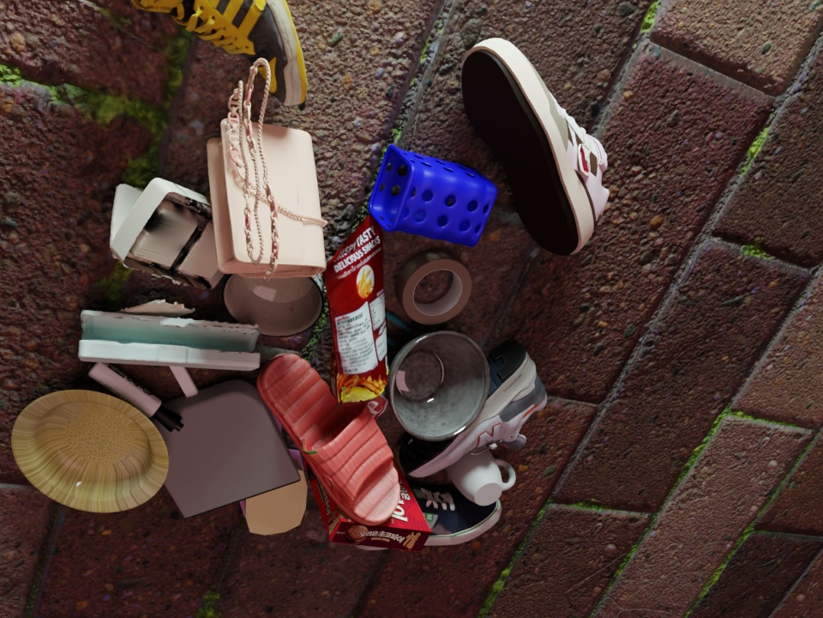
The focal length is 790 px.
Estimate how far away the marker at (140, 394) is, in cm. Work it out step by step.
Edges: (93, 366), (182, 427)
True span across the view ≈ 12.9 cm
Span in the image = √((182 − 93)² + (427 − 366)²) = 108 px
Depth = focal length × true span / span in the image = 790 × 12.9 / 108 = 94.4 cm
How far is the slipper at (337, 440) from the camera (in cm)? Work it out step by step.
Edges: (278, 354), (390, 517)
True span across the view ≈ 24.4 cm
Span in the image = √((390 − 278)² + (517 − 354)²) = 198 px
Depth = focal length × true span / span in the image = 790 × 24.4 / 198 = 97.4 cm
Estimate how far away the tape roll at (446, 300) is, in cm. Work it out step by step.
Edges: (395, 287), (471, 287)
True span across the view ≈ 9.8 cm
Span in the image = 471 − 395 = 76 px
Depth = focal length × true span / span in the image = 790 × 9.8 / 76 = 101.9 cm
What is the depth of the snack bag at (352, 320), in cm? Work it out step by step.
Edges: (362, 221), (371, 401)
True span across the view ≈ 21.3 cm
Span in the image = √((371 − 362)² + (401 − 221)²) = 180 px
Depth = focal length × true span / span in the image = 790 × 21.3 / 180 = 93.5 cm
